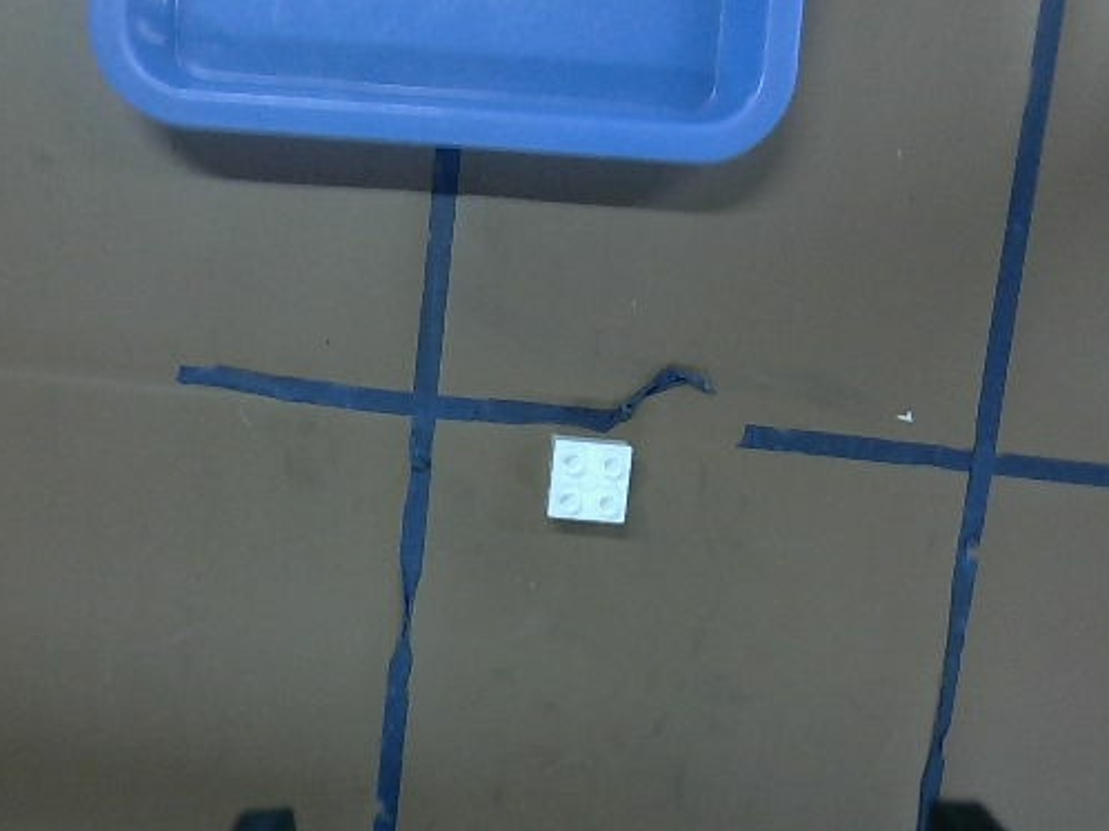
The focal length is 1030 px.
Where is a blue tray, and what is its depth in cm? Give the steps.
Position in the image: (610, 41)
Endpoints: (96, 43), (798, 43)
Size in pixels = 798 − 96 = 702 px
Physical size ≈ 26.3 cm
Distance = focal length × physical size ÷ size in pixels = 1030 × 26.3 ÷ 702 = 38.6 cm
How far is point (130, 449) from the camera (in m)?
0.43
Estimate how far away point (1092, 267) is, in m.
0.43
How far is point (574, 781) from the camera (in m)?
0.45
